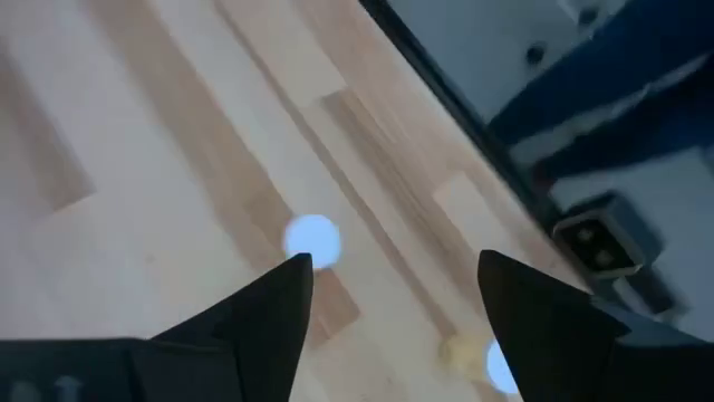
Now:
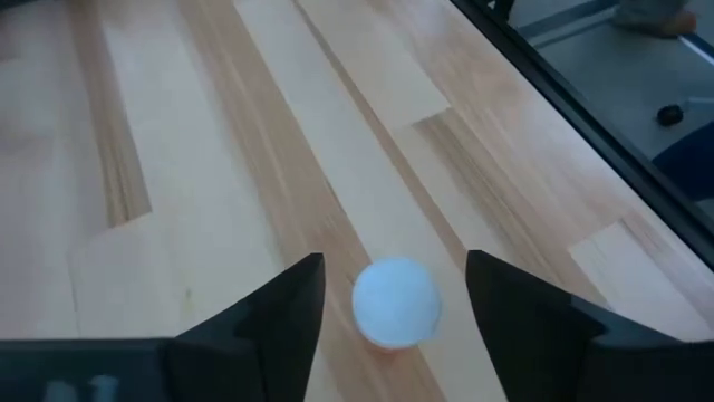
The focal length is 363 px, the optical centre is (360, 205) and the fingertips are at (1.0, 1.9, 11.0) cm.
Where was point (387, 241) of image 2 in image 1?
[305, 200]
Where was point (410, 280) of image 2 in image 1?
[327, 232]
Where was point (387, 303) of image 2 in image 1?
[309, 245]
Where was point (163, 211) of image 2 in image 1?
[107, 190]
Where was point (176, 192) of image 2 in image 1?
[116, 172]
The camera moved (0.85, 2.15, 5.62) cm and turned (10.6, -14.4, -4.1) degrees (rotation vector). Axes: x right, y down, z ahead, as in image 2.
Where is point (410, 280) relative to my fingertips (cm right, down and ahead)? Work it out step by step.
Match in image 1: (327, 232)
Lens distortion: small
With the camera's turn undone = (327, 232) rotated by (-10.6, 14.4, 4.1) degrees = (415, 303)
Disparity in y = 303 - 280 = 23 px
Pixels from centre = 303 - 205 = 98 px
Depth = (focal length × move down - pixels from centre × move ahead) / disparity = (363 × 2.15 - 98 × 5.62) / 23 = (780.45 - 550.76) / 23 = 229.69 / 23 = 10.0 cm
Right of the camera = (x - centre x) × depth / focal length = (410 - 360) × 10.0 / 363 = 1.4 cm
Down from the camera = (y - centre y) × depth / focal length = (280 - 205) × 10.0 / 363 = 2.1 cm
From the fingertips = (right, down, depth) - fingertips = (1.4, 2.1, 10.0) - (1.0, 1.9, 11.0) = (0.4, 0.2, -1.0) cm
If I closed now, would that point be between the fingertips? yes
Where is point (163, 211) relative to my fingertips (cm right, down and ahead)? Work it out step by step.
Match in image 1: (107, 190)
Lens distortion: small
With the camera's turn undone = (107, 190) rotated by (-10.6, 14.4, 4.1) degrees = (223, 242)
Disparity in x = 223 - 163 = 60 px
Pixels from centre = 223 - 360 = -137 px
Depth = (focal length × move right - pixels from centre × move ahead) / disparity = (363 × 0.85 - (-137) × 5.62) / 60 = (308.55 - (-769.94)) / 60 = 1078.49 / 60 = 18.0 cm
Right of the camera = (x - centre x) × depth / focal length = (163 - 360) × 18.0 / 363 = -9.8 cm
Down from the camera = (y - centre y) × depth / focal length = (211 - 205) × 18.0 / 363 = 0.3 cm
From the fingertips = (right, down, depth) - fingertips = (-9.8, 0.3, 18.0) - (1.0, 1.9, 11.0) = (-10.8, -1.6, 7.0) cm
If I closed now, would that point be between the fingertips? no
